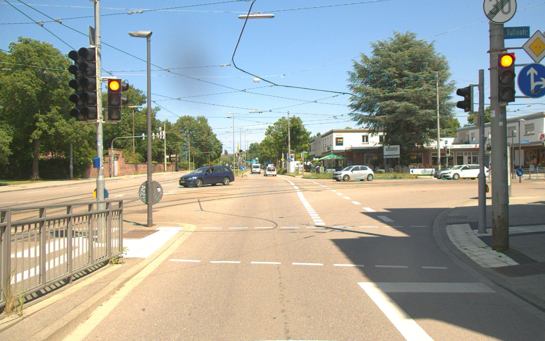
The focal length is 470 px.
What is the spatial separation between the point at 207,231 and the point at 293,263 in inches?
159

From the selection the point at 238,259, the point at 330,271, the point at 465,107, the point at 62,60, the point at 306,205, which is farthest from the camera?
the point at 62,60

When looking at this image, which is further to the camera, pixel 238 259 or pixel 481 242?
pixel 481 242

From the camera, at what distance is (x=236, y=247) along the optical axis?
9003 millimetres

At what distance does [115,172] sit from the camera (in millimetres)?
69581

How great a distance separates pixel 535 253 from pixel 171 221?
9.06 m

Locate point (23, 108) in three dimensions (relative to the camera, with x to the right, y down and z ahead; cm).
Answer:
(-2524, -595, 4748)

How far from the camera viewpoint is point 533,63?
813 cm

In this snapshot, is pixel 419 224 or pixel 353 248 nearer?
pixel 353 248

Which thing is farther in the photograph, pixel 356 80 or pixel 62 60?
pixel 356 80

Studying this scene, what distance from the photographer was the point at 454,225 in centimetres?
1173

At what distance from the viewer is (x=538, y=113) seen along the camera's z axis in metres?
56.4

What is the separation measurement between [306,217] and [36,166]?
1808 inches

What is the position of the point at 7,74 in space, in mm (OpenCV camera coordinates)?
(-26511, -9142, 46962)

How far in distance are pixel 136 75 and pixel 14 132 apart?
683 inches

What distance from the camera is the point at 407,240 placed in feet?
31.9

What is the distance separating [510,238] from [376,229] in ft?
9.71

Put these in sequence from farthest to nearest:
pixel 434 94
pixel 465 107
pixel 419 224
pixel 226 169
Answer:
pixel 434 94, pixel 226 169, pixel 419 224, pixel 465 107

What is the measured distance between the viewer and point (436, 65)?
62045 mm

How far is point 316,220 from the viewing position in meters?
13.1

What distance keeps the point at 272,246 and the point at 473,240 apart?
13.6ft

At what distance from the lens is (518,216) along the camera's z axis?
12.7 meters

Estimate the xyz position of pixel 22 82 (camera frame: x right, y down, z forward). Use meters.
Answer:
(-23.86, -7.98, 44.75)
